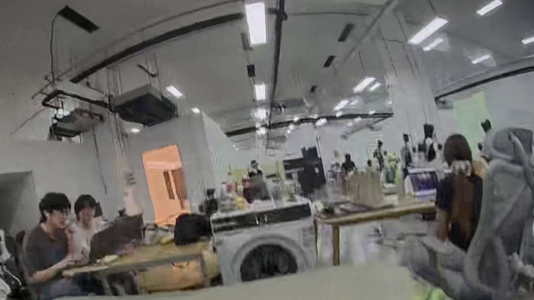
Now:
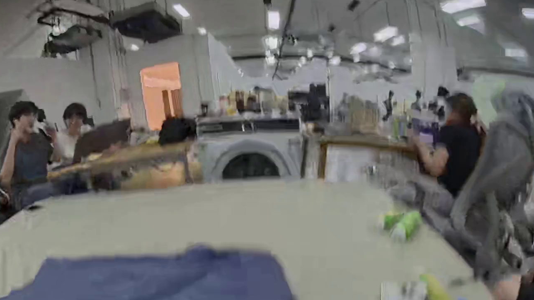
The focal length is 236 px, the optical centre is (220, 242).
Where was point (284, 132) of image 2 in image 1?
[296, 220]
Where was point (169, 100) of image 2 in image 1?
[171, 181]
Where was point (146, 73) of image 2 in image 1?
[148, 156]
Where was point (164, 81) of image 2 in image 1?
[166, 163]
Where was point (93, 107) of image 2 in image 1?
[99, 193]
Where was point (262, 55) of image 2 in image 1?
[253, 128]
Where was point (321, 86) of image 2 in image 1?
[312, 149]
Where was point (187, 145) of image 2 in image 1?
[203, 244]
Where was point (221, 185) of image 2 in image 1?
[242, 285]
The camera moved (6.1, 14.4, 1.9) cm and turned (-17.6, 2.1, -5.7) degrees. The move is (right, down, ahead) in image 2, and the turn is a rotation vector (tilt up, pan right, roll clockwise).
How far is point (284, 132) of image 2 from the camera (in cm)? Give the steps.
Match in image 1: (296, 220)
Lens distortion: too large to triangulate
Estimated depth ≈ 118.6 cm
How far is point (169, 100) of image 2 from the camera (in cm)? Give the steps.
Match in image 1: (171, 181)
Lens distortion: too large to triangulate
Estimated depth ≈ 546.4 cm
